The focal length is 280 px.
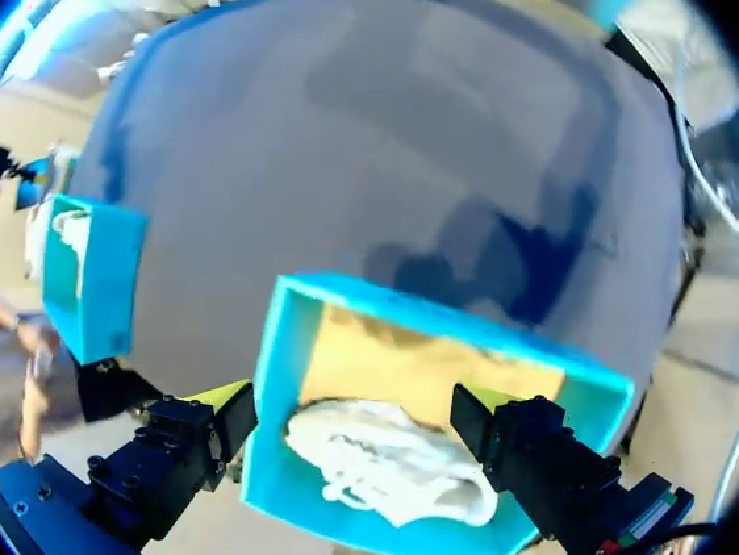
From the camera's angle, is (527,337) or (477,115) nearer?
(527,337)

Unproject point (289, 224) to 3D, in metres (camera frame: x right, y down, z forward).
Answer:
(-0.108, -0.073, 0.363)

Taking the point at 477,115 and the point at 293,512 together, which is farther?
the point at 477,115

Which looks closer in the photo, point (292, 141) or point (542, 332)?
point (542, 332)

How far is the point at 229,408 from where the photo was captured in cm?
8.2

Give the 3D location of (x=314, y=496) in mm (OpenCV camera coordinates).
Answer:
(-68, 290, 279)

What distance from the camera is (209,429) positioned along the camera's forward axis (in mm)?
66

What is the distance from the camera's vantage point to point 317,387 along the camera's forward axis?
356 millimetres

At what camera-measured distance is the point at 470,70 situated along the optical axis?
320 millimetres

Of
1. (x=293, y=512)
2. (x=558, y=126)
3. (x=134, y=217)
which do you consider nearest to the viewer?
(x=293, y=512)

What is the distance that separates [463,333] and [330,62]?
0.442 metres

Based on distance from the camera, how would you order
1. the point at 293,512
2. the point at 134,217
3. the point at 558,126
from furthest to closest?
the point at 134,217 > the point at 558,126 > the point at 293,512

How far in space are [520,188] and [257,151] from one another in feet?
1.254

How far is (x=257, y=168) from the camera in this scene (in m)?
0.371

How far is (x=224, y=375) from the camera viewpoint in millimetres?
385

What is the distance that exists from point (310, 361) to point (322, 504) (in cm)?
20.3

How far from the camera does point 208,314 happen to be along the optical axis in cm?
38.7

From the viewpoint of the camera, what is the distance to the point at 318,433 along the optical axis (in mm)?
292

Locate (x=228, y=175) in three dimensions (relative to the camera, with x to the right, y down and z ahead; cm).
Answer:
(-22.2, -16.3, 37.9)

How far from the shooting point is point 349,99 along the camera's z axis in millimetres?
349

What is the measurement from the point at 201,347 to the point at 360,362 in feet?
0.885

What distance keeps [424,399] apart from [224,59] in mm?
721

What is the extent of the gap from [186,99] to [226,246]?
372 millimetres
